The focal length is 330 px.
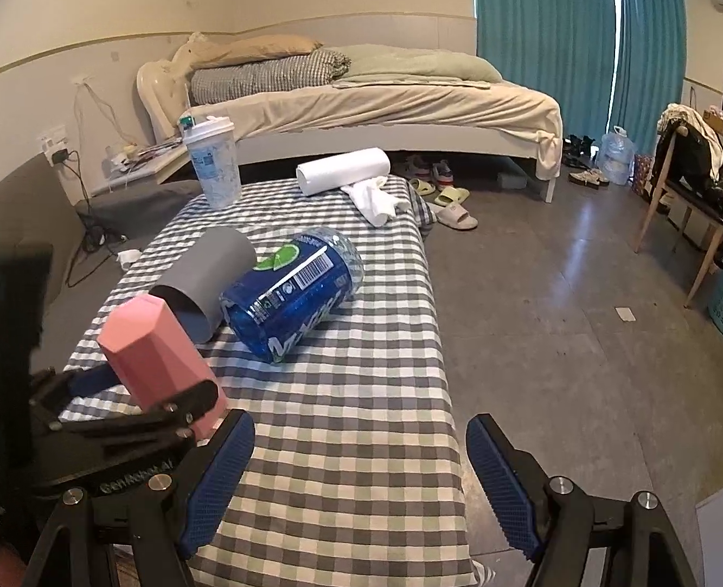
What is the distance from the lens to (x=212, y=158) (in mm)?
452

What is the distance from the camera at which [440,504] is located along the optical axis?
0.164m

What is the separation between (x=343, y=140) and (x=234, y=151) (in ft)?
3.756

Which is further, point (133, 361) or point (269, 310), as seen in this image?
point (269, 310)

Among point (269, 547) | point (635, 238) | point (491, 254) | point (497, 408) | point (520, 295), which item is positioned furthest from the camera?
point (635, 238)

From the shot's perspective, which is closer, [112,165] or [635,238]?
[112,165]

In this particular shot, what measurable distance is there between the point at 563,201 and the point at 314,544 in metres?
2.063

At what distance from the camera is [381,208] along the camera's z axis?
401 mm

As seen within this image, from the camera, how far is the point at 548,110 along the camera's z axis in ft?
4.237

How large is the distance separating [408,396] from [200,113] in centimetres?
178.5

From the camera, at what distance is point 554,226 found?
1424mm

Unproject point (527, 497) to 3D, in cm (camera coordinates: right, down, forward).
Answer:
(4.1, 4.8, 6.3)

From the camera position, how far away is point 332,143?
150.9 centimetres

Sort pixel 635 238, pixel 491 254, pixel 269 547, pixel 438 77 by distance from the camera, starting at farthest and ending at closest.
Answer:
pixel 438 77 > pixel 635 238 > pixel 491 254 > pixel 269 547

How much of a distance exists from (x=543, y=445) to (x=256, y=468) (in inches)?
28.49

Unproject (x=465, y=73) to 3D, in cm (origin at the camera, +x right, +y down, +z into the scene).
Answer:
(64.0, -139.7, 169.2)

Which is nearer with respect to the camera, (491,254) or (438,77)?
(491,254)

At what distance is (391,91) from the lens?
1.363m

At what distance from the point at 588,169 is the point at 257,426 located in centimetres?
285.2

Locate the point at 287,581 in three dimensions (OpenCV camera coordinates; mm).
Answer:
(-42, 158, 130)

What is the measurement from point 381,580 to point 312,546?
0.044 metres

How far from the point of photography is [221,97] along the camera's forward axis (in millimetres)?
1478

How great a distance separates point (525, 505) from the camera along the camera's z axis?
0.201ft
